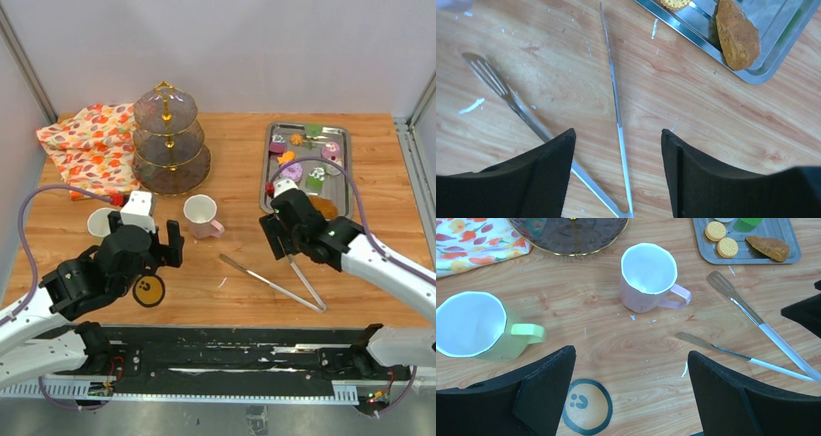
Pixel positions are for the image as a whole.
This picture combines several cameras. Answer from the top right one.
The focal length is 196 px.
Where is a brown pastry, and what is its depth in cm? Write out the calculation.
Position in the image: (736, 36)
Endpoints: (718, 37), (757, 29)
Apparent size = sqrt((757 - 718)^2 + (37 - 29)^2) = 40 px
Real size: about 5.0 cm
Depth = focal length * real size / apparent size = 196 * 5.0 / 40 = 24.5 cm
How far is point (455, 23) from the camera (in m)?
0.22
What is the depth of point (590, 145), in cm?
26.9
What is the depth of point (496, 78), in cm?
23.7
